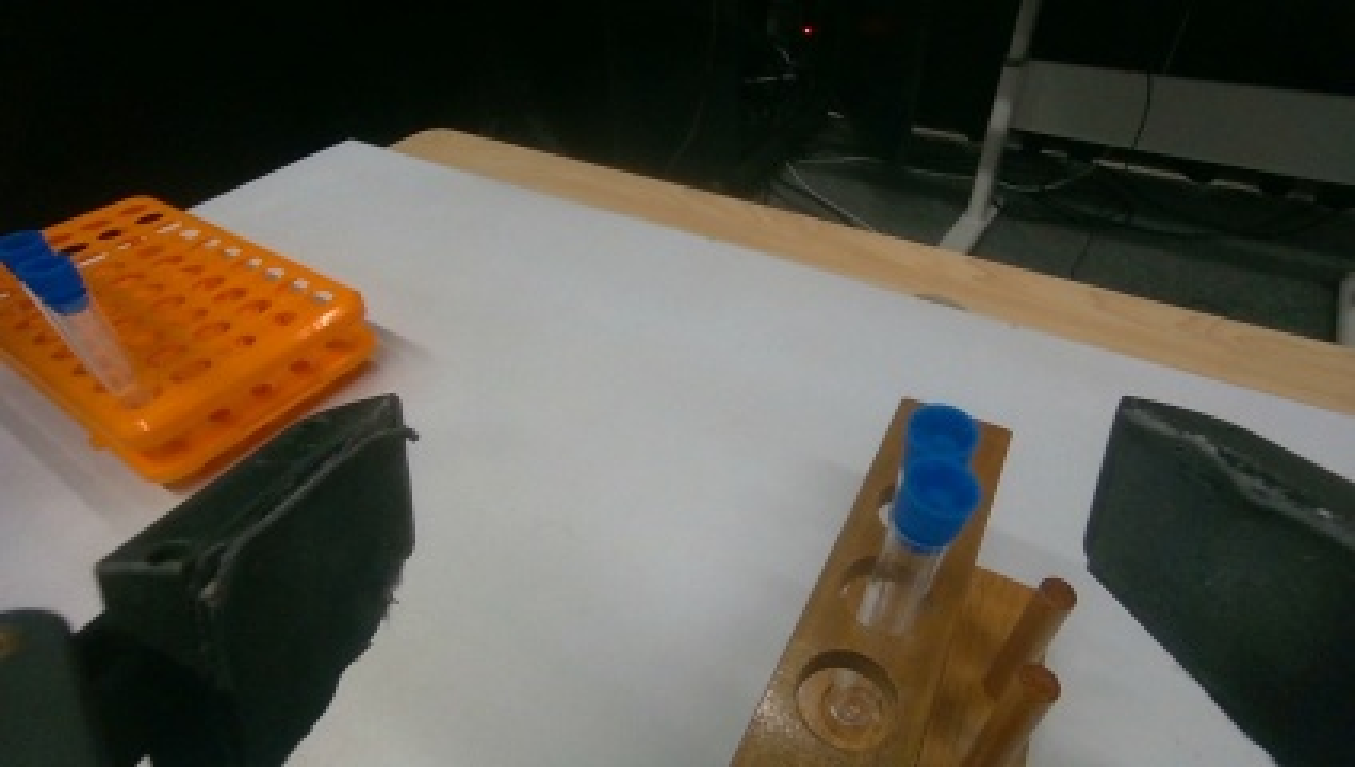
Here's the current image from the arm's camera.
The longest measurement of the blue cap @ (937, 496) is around 0.8 inches.
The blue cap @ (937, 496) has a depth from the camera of 6.0 inches.
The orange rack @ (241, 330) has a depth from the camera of 13.4 inches.
